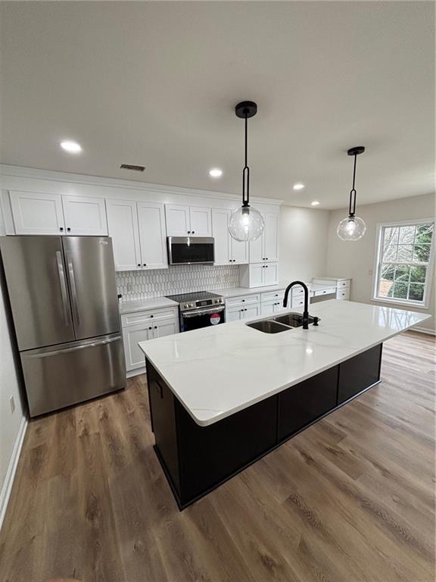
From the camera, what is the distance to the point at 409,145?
7.05 feet

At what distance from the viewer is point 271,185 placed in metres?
3.35

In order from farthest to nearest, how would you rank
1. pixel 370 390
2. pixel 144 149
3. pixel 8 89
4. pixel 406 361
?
pixel 406 361 → pixel 370 390 → pixel 144 149 → pixel 8 89

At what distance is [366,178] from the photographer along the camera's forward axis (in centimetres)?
314

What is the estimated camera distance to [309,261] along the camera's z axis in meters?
5.61

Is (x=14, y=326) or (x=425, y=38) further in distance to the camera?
(x=14, y=326)

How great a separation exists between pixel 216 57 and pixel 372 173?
2.66 m

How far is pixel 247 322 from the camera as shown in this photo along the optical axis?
2.26 meters

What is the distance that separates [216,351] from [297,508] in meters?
1.08

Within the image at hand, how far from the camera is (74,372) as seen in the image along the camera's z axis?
2.51 metres

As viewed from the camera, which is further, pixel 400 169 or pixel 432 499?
pixel 400 169

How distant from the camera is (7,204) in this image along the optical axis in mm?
2354

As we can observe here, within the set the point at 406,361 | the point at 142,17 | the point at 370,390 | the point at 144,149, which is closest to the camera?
the point at 142,17

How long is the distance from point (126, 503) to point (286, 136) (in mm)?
2895

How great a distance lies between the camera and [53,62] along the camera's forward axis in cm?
112

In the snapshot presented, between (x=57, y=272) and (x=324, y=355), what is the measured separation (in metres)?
2.48

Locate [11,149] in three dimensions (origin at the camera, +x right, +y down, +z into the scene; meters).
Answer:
(-1.74, -1.19, 1.98)

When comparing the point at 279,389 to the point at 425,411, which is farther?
the point at 425,411

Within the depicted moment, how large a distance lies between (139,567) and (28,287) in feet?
7.37

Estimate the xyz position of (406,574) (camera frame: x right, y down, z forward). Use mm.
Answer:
(923, 1390, 1148)

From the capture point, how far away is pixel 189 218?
3494mm

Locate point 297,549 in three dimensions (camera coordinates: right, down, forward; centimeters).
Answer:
(43, 139, 126)

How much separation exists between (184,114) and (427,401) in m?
3.50
